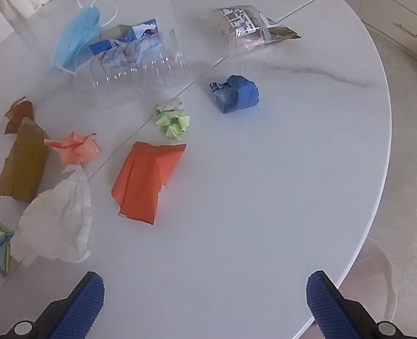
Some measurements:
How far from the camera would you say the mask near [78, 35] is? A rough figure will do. 32 centimeters
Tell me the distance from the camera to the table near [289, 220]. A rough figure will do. 21 centimeters
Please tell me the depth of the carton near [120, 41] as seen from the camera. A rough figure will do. 28 centimeters
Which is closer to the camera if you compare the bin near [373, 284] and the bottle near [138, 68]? the bottle
